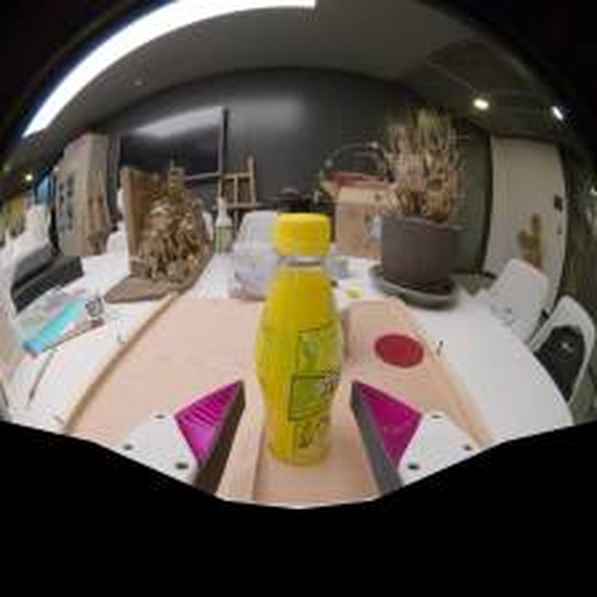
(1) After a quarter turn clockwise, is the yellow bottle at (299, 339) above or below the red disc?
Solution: Above
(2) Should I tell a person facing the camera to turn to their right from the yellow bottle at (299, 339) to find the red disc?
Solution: No
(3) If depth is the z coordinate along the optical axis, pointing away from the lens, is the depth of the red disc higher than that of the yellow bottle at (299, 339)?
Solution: Yes
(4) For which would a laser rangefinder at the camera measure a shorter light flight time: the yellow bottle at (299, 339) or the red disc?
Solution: The yellow bottle
